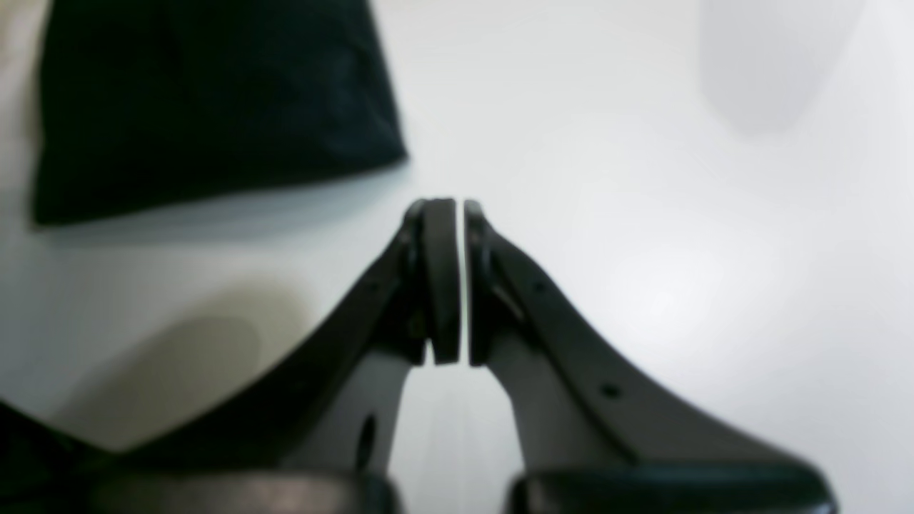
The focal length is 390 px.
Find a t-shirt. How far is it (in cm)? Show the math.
Position in the image: (215, 101)
Opposite edges: (41, 112), (395, 112)
Span in pixels = 395 - 41 = 354 px
Real span: about 16.9 cm
Distance = focal length * real span / span in pixels = 390 * 16.9 / 354 = 18.6 cm
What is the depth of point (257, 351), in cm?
16.8
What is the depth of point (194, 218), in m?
0.18
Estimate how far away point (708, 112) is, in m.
0.23
